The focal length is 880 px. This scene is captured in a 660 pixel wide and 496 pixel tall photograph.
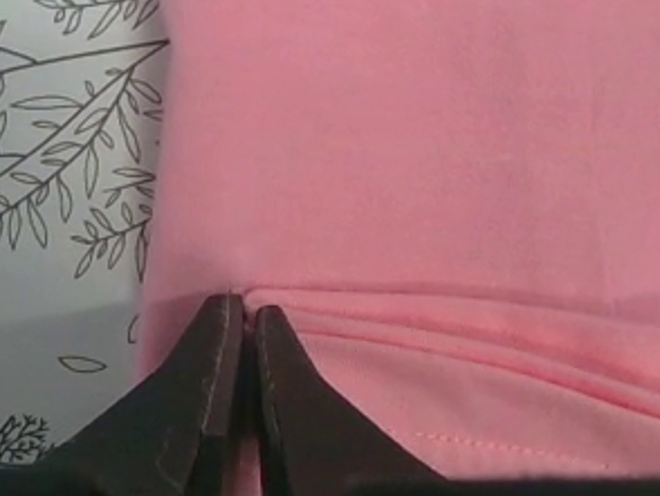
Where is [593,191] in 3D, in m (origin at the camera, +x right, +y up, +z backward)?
(0.050, 0.011, -0.172)

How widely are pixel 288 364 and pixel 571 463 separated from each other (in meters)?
0.088

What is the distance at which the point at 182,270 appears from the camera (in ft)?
0.489

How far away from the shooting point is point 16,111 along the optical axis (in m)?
0.137

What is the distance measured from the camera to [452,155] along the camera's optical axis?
0.161 m

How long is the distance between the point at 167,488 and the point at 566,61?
0.123m

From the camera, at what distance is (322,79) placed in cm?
15.2

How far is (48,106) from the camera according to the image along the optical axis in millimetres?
139

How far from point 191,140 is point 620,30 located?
0.086 meters

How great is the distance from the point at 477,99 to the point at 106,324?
0.077m

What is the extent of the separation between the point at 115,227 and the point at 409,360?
0.190 feet

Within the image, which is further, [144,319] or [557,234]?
[557,234]

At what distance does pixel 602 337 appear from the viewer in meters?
0.176

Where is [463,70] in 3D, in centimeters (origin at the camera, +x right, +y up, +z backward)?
(2.4, 3.2, -16.0)

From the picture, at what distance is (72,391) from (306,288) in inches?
1.73

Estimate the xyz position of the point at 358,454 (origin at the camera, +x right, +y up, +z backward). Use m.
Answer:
(0.003, -0.020, -0.085)

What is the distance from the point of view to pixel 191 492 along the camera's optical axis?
0.073 metres

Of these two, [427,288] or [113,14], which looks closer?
[113,14]

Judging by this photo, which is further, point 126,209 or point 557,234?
point 557,234

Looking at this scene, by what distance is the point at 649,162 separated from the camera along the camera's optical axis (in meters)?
0.178

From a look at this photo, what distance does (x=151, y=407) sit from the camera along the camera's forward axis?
96mm
